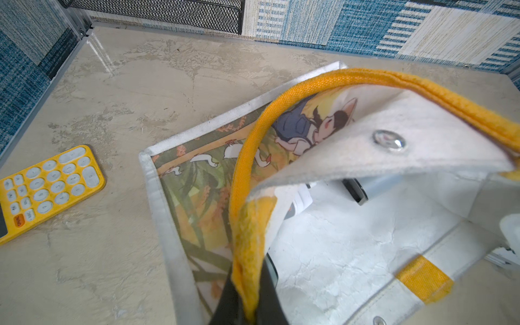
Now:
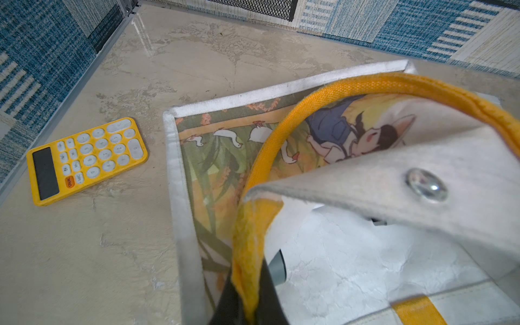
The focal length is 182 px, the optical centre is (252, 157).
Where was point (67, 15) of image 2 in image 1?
[10, 45]
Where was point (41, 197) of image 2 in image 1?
out of view
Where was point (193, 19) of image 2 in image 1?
[149, 37]
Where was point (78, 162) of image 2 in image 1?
[28, 198]
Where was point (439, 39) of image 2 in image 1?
[385, 37]
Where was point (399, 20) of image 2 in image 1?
[347, 23]
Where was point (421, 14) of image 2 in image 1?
[365, 16]
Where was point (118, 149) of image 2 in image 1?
[72, 179]
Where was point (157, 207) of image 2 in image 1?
[117, 233]
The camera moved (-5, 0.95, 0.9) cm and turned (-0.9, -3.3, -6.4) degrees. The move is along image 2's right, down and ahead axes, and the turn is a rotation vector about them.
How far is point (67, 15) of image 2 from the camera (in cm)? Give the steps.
Match in image 1: (10, 45)
Lens distortion: small, but non-square pixels can throw off triangulation
Estimated depth ≈ 35.6 cm
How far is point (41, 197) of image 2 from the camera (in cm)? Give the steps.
Match in image 1: out of view, so can't triangulate
Estimated depth ≈ 23.6 cm
